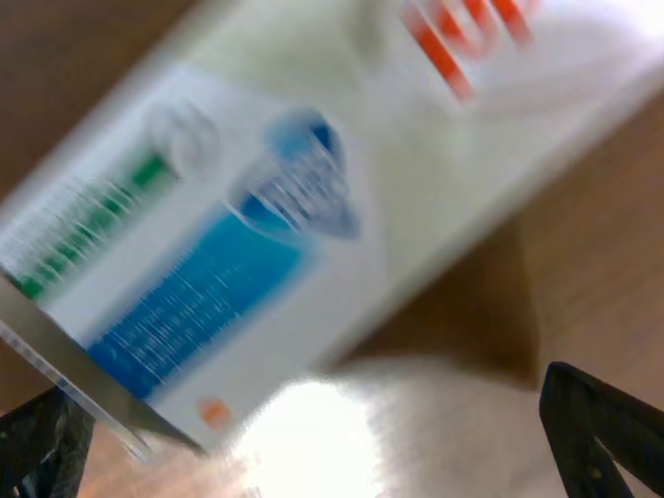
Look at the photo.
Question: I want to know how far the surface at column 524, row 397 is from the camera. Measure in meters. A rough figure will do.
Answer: The camera is separated from the surface at column 524, row 397 by 0.11 meters.

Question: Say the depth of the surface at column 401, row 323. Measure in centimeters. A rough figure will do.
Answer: Seen from the camera, the surface at column 401, row 323 lies at a depth of 10 centimeters.

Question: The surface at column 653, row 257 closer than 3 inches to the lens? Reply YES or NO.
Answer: NO

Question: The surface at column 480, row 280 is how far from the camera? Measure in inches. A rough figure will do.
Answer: The surface at column 480, row 280 sits 4 inches from the camera.

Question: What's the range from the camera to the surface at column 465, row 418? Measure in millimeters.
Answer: Seen from the camera, the surface at column 465, row 418 lies at a depth of 106 millimeters.

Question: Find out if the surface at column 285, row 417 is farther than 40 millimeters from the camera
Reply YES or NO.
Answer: YES

